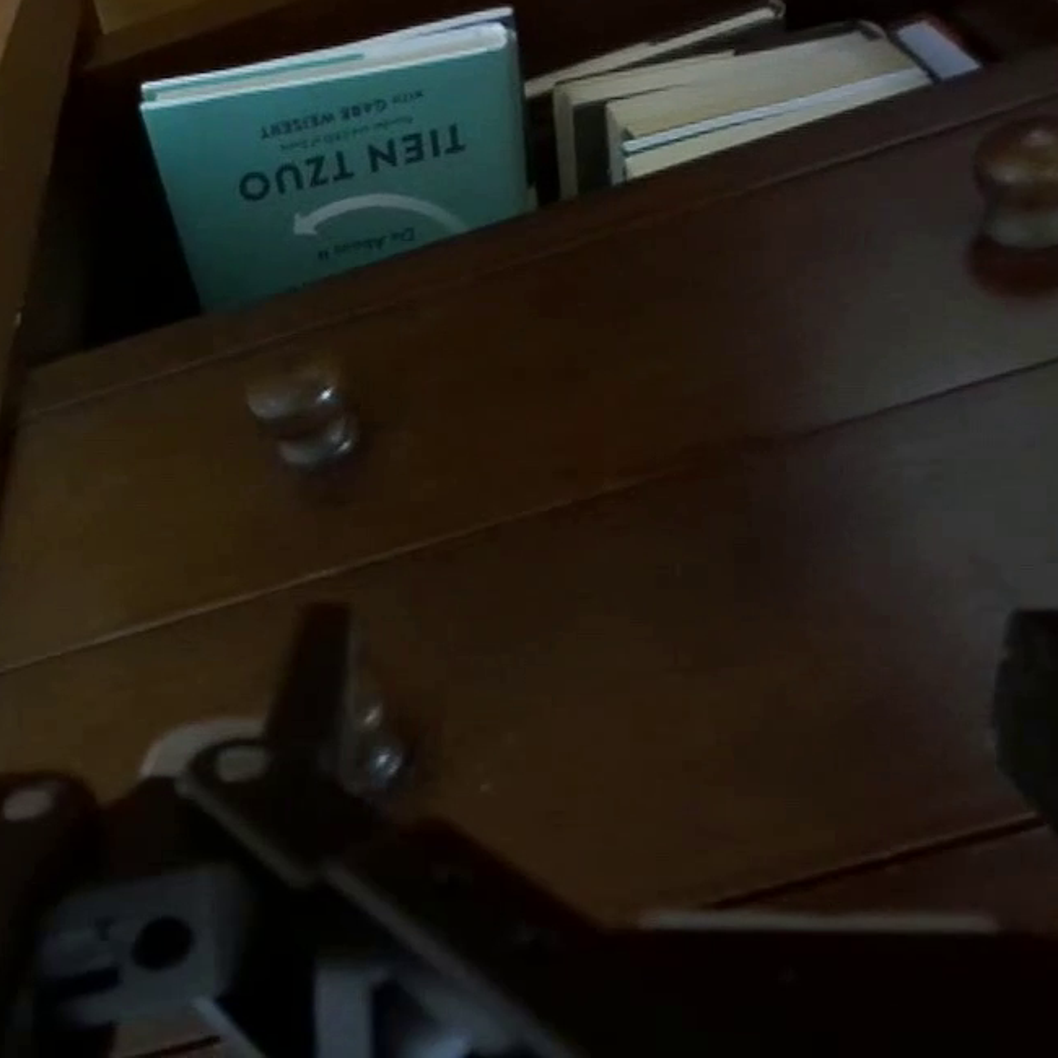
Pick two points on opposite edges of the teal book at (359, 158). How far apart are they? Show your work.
Physical size ~ 16.2 cm
Opposite edges: (167, 201), (523, 123)
Size in pixels = sqrt((523 - 167)**2 + (201 - 123)**2) = 364 px
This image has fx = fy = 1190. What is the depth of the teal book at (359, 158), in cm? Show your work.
Depth = focal length * physical size / size in pixels = 1190 * 16.2 / 364 = 53.0 cm
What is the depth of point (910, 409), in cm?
26.9
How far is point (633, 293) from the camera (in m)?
0.33
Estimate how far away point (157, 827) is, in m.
0.11
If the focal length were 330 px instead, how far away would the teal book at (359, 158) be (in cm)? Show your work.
Depth = focal length * physical size / size in pixels = 330 * 16.2 / 364 = 14.7 cm
